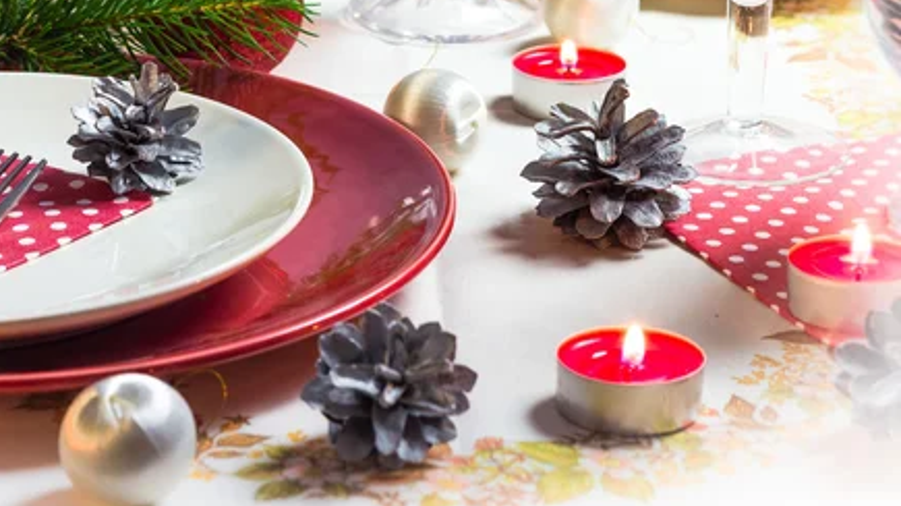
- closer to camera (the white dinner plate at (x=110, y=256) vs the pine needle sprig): The white dinner plate
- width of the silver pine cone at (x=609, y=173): 5 cm
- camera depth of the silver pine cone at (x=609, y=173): 77 cm
